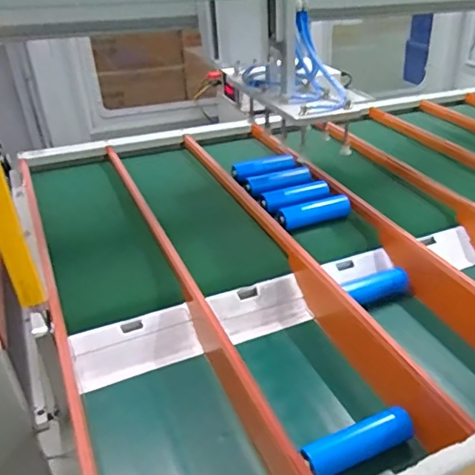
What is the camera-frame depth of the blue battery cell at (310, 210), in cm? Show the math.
Edge pixels: (278, 221), (350, 203)
Real span across the view: about 13.5 cm
Span in pixels = sqrt((350 - 278)^2 + (221 - 203)^2) = 74 px
Focal length: about 520 px
Distance from the camera = focal length * real span / span in pixels = 520 * 13.5 / 74 = 94.9 cm
